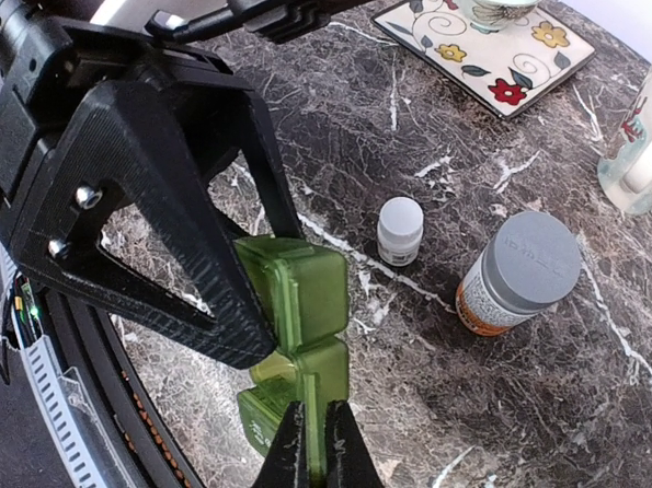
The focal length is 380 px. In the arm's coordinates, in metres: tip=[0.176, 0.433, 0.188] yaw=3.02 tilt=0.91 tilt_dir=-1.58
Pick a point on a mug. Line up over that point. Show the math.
Mug: at (637, 171)
Going straight down, the gripper lands at: (321, 415)
Gap right in the picture ~ 0.205 m
Gap up in the picture ~ 0.120 m
Picture right, in the arm's axes = (cos(yaw), sin(yaw)) = (cos(3.02), sin(3.02)) = (-0.993, 0.121)
Picture up, in the arm's axes = (-sin(yaw), cos(yaw)) = (-0.121, -0.993)
Move = gap right * picture right + gap up * picture up = 0.205 * (-0.993, 0.121) + 0.120 * (-0.121, -0.993) = (-0.218, -0.094) m
Goal = tip + move = (0.176, 0.433) + (-0.218, -0.094) = (-0.042, 0.339) m
Length of the move = sqrt((-0.218)**2 + (-0.094)**2) = 0.237 m
Lined up to begin with (within 0.02 m)? 0.237 >= 0.02, so no
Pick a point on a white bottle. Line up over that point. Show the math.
White bottle: at (400, 225)
Going straight down, the gripper lands at: (321, 415)
Gap right in the picture ~ 0.038 m
Gap up in the picture ~ 0.111 m
Picture right, in the arm's axes = (cos(yaw), sin(yaw)) = (cos(3.02), sin(3.02)) = (-0.993, 0.121)
Picture up, in the arm's axes = (-sin(yaw), cos(yaw)) = (-0.121, -0.993)
Move = gap right * picture right + gap up * picture up = 0.038 * (-0.993, 0.121) + 0.111 * (-0.121, -0.993) = (-0.051, -0.106) m
Goal = tip + move = (0.176, 0.433) + (-0.051, -0.106) = (0.125, 0.327) m
Length of the move = sqrt((-0.051)**2 + (-0.106)**2) = 0.118 m
Lined up to begin with (within 0.02 m)? 0.118 >= 0.02, so no
